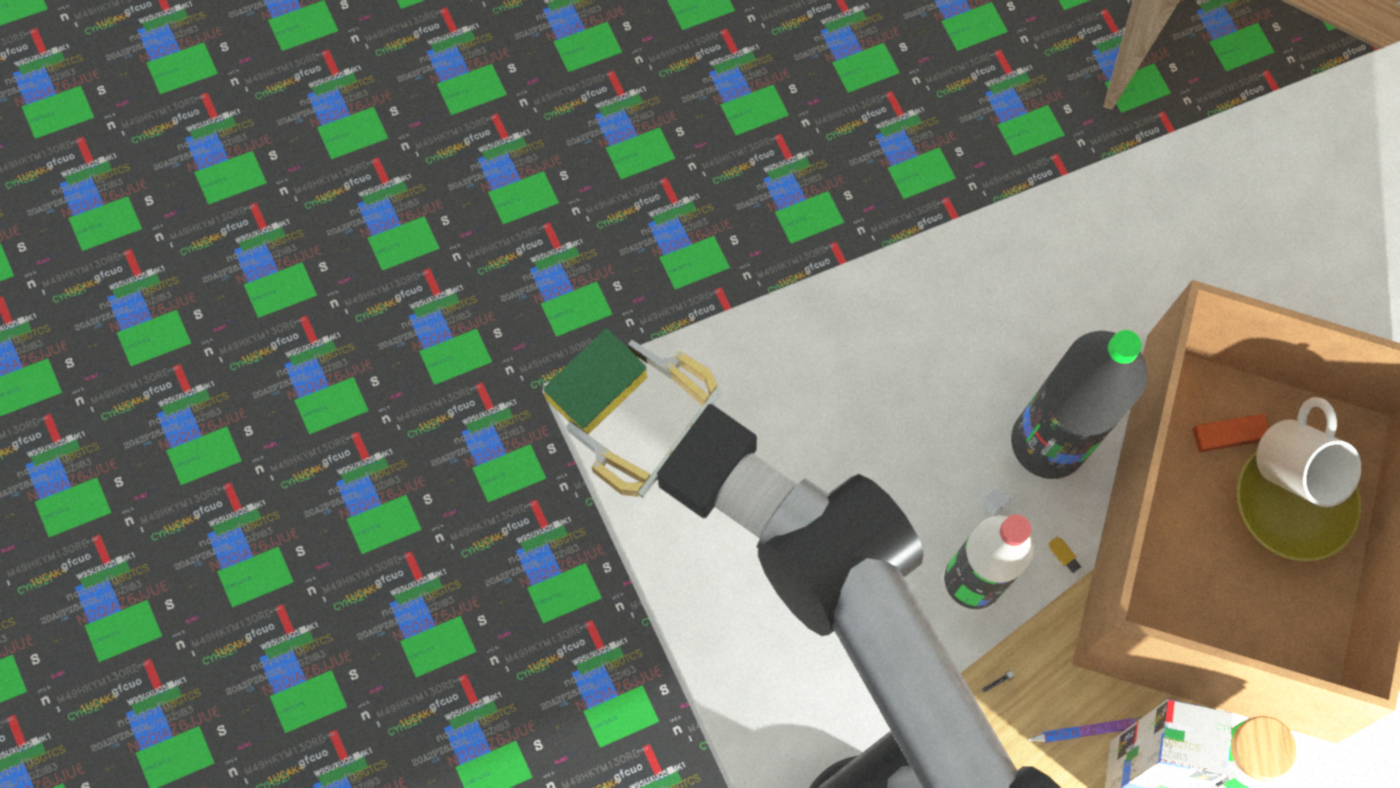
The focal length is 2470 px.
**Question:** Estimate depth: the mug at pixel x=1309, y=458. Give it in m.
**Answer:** approx. 2.63 meters

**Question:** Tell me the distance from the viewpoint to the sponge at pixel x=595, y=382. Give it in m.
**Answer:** approx. 2.40 meters

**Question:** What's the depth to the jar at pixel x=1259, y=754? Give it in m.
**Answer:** approx. 2.50 meters

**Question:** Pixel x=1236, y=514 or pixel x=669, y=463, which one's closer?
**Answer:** pixel x=669, y=463

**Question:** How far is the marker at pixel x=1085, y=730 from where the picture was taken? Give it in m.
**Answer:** approx. 2.63 meters

